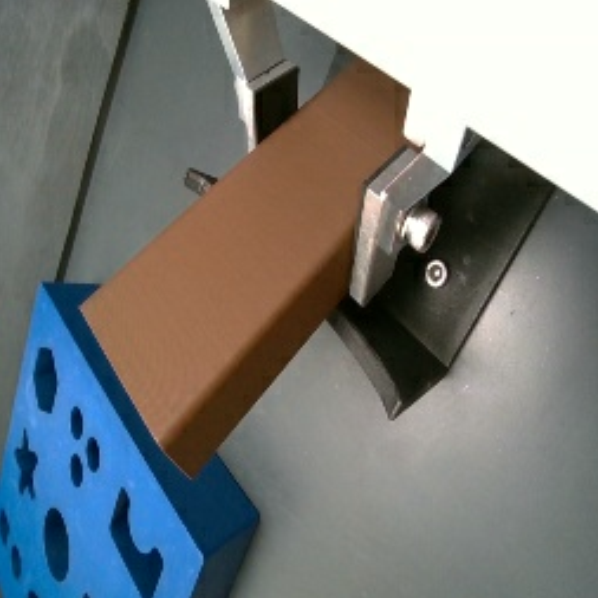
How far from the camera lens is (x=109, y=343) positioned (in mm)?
107

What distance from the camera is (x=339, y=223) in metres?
0.126

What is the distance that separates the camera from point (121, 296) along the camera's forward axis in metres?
0.113

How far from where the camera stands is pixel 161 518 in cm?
21.5

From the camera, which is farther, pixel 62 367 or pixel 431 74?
pixel 62 367

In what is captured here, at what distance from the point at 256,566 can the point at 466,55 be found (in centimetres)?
24.6

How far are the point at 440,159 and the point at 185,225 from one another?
0.274 ft

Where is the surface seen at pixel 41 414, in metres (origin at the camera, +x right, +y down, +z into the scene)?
(-0.213, 0.072, 0.299)

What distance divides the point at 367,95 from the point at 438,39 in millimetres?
87

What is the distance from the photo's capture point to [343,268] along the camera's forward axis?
13.2 centimetres

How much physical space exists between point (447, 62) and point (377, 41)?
19mm

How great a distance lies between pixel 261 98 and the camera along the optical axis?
14.1 cm

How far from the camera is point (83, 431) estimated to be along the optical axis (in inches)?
10.33

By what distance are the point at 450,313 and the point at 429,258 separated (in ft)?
0.070

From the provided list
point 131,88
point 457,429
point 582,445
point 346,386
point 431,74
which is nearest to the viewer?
point 431,74

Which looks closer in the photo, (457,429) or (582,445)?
(582,445)

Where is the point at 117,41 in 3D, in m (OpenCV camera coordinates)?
(-0.156, -0.166, 0.313)

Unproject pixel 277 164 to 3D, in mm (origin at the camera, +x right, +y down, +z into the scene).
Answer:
(-8, -38, 138)

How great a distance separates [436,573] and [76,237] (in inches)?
14.79

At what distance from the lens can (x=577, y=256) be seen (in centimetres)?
15.2

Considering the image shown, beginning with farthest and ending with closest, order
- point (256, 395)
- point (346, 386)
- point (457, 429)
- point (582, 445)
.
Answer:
point (346, 386) → point (457, 429) → point (582, 445) → point (256, 395)

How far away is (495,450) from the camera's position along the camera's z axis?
0.167 metres

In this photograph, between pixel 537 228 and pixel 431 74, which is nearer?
pixel 431 74
